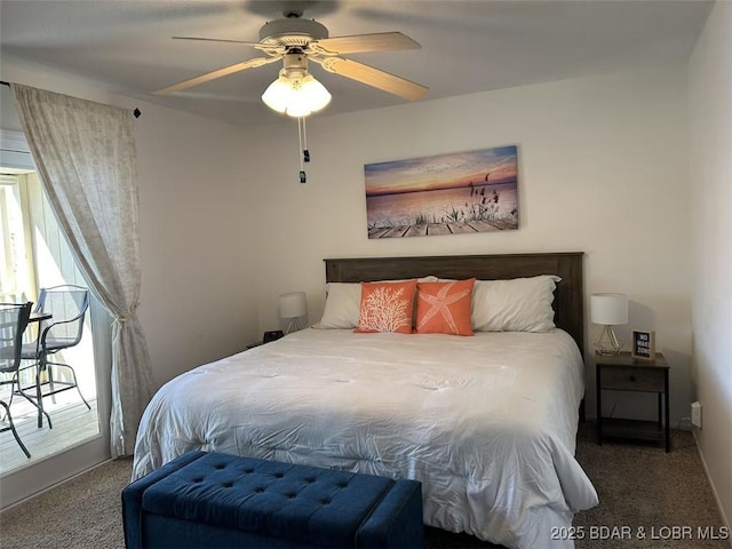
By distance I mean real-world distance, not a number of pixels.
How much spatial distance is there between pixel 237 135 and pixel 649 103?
10.4ft

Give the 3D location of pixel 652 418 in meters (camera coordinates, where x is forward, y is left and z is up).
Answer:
(3.43, -1.92, -0.96)

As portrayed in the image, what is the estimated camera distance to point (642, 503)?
96.3 inches

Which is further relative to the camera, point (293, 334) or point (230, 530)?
point (293, 334)

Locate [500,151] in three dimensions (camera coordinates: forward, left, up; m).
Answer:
(3.71, -0.98, 0.89)

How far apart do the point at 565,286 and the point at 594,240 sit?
14.5 inches

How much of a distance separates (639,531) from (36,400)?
3.26 m

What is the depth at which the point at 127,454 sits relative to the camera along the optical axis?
3.25 metres

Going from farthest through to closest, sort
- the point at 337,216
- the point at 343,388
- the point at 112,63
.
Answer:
the point at 337,216 > the point at 112,63 > the point at 343,388

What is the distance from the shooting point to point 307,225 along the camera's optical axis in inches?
174

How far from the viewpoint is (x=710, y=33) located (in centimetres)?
249

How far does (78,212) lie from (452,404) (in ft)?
8.01

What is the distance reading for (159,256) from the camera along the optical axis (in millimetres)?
3680

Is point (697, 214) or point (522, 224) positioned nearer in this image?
point (697, 214)

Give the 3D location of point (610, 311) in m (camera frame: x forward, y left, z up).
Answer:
(3.20, -1.53, -0.23)

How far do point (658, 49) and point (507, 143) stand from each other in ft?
3.49

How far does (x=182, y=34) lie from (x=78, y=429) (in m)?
2.42

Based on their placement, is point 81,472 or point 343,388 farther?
point 81,472

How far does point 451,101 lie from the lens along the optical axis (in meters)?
3.85

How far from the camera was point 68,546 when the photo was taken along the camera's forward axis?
91.0 inches

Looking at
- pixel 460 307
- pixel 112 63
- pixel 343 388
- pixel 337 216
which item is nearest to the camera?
pixel 343 388

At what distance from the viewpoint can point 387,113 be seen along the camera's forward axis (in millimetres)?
4055

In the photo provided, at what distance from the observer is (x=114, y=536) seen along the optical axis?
2.37 m
